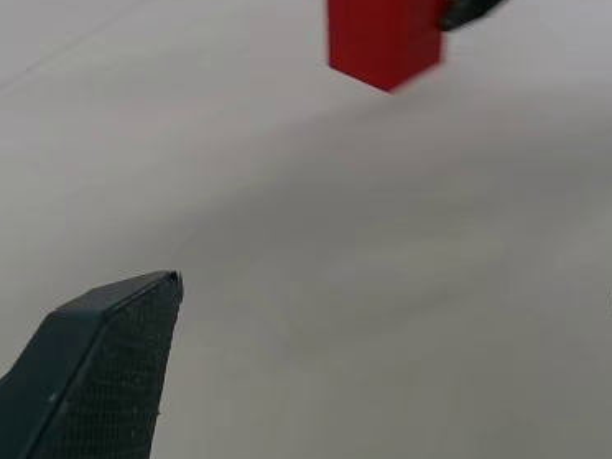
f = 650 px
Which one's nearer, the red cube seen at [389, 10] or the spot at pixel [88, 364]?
The spot at pixel [88, 364]
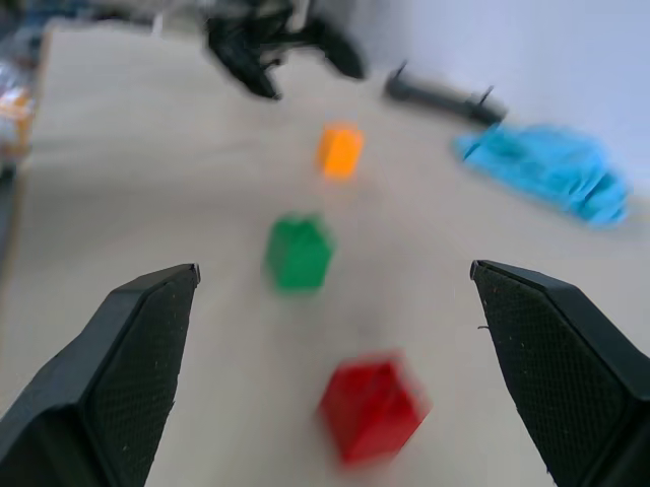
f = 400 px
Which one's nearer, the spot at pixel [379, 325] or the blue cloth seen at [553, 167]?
The spot at pixel [379, 325]
